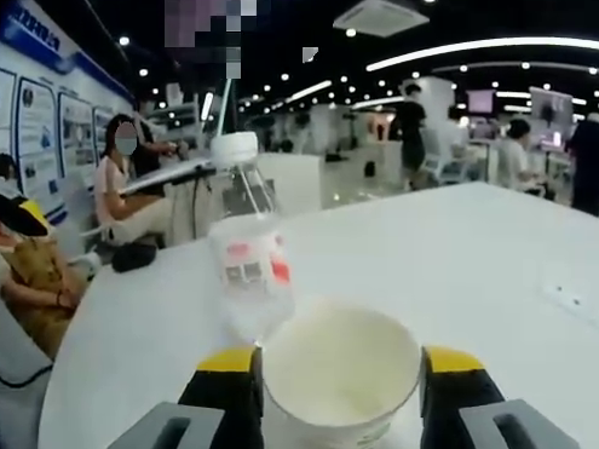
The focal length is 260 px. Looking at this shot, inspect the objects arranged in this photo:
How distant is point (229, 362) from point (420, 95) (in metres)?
3.689

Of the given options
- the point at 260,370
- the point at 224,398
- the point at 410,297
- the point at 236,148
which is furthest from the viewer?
the point at 410,297

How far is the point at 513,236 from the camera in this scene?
13.83 inches

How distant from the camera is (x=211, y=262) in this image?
15.32 inches

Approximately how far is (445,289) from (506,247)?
186 millimetres

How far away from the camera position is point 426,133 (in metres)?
2.563

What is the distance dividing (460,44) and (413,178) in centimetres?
257.2

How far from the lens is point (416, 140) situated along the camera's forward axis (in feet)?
9.894

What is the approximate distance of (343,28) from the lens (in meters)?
2.705

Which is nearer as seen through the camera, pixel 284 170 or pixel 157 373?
pixel 157 373

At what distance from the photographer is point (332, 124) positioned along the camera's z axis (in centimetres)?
464.6

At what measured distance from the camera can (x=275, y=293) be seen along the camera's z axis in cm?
18.2

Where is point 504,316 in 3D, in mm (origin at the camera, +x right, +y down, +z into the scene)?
(204, 93, 186)

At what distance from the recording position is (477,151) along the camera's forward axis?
8.966 ft

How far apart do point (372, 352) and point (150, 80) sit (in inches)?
193.56

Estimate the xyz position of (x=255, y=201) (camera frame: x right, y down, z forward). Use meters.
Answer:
(-0.029, -0.015, 0.169)

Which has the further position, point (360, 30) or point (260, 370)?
point (360, 30)
